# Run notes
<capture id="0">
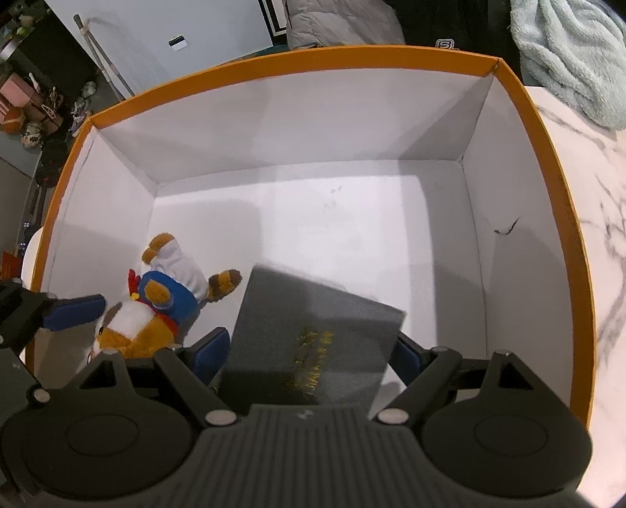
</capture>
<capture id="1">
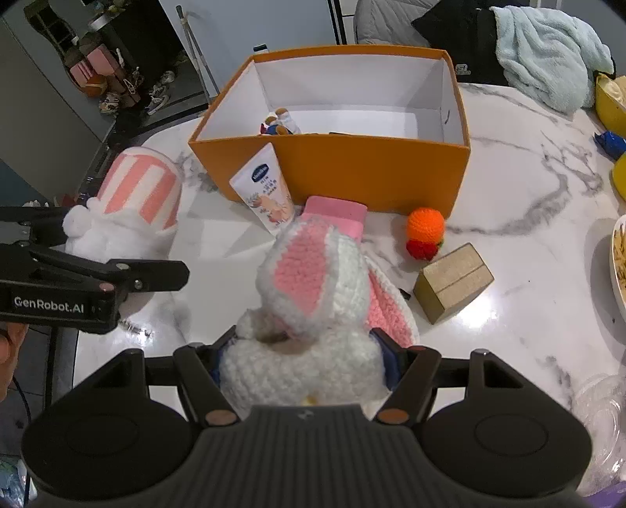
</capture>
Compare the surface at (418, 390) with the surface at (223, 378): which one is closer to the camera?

the surface at (418, 390)

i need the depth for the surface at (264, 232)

36.6 centimetres

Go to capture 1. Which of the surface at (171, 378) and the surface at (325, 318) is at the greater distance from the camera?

the surface at (325, 318)

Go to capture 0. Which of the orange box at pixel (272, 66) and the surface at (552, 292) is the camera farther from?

the orange box at pixel (272, 66)

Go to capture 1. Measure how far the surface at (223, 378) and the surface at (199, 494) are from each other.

7.1 centimetres

